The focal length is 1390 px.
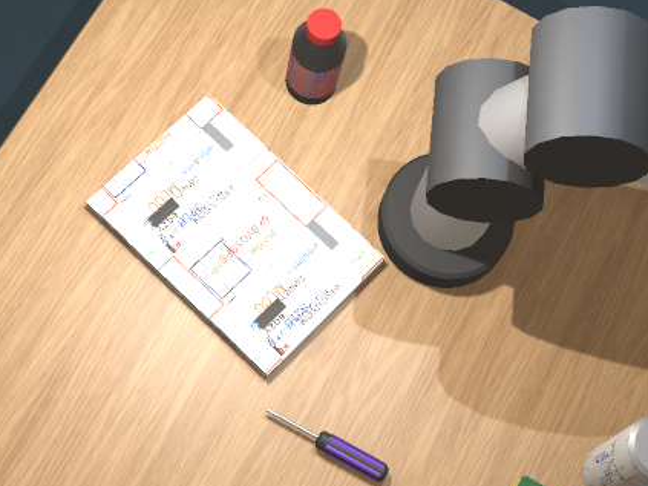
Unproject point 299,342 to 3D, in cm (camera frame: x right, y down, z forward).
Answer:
(-2.1, 8.6, 120.8)

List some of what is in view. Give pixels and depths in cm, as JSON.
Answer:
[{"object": "can", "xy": [638, 460], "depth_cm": 108.2}, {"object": "book", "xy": [236, 235], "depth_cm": 123.3}, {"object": "screwdriver", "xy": [343, 451], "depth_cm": 117.7}]

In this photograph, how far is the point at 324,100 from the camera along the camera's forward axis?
1.295 meters

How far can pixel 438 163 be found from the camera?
1.056 m

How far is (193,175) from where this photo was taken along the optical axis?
124.7 centimetres

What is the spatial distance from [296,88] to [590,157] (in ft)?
1.243

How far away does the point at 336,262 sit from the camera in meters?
1.235

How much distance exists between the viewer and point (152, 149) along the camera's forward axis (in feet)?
4.105

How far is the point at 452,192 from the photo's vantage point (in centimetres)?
106.2

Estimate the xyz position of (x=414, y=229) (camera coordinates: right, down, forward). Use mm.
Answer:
(80, -12, 1231)

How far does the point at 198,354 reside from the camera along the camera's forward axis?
47.57 inches

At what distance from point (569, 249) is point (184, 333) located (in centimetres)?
36.1

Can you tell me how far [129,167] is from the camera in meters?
1.243
